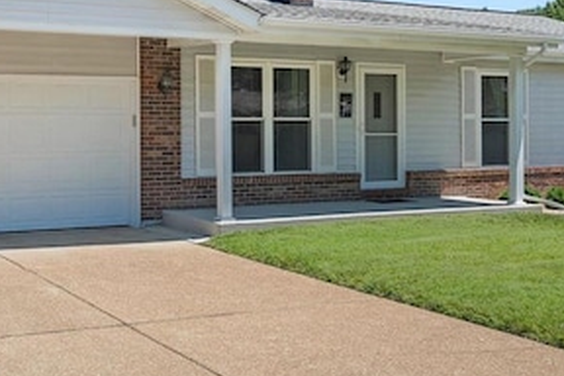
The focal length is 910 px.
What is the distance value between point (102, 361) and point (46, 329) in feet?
3.42

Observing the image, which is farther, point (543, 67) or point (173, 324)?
point (543, 67)

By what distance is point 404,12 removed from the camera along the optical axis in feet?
58.4

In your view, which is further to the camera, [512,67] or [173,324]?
[512,67]

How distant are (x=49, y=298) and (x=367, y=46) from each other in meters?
7.03

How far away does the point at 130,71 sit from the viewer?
510 inches

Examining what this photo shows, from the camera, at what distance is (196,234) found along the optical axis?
12.2 m

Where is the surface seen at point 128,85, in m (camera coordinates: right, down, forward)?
(-2.21, -1.48, 12.97)

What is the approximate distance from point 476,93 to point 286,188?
4319mm

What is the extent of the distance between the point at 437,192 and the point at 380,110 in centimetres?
184

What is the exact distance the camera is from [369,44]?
13267 millimetres

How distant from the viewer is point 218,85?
1182 cm

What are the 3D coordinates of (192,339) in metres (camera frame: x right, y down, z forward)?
(-0.64, 1.08, 6.52)

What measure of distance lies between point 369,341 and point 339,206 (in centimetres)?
766

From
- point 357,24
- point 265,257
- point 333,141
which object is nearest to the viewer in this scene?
point 265,257

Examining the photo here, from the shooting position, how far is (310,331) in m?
6.83

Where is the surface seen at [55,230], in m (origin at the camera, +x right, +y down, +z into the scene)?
(-3.15, 0.59, 12.50)

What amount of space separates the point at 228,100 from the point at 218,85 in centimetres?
24

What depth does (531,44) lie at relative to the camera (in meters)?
14.3

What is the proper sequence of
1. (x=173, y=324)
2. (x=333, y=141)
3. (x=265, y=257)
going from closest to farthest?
(x=173, y=324), (x=265, y=257), (x=333, y=141)

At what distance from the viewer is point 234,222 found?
11826mm

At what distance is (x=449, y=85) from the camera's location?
16.3m

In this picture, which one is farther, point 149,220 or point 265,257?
point 149,220
